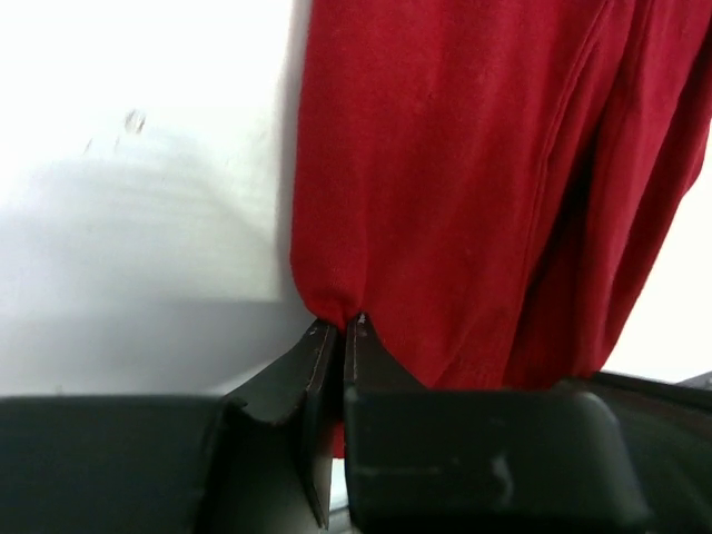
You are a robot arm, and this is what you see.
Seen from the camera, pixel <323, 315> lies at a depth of 13.3cm.
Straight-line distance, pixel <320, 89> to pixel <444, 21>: 4.2cm.
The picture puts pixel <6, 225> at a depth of 9.0cm.
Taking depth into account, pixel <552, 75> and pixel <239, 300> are 12.7cm apart.
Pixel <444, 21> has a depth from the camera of 12.0cm.
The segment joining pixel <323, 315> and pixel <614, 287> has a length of 17.0cm.
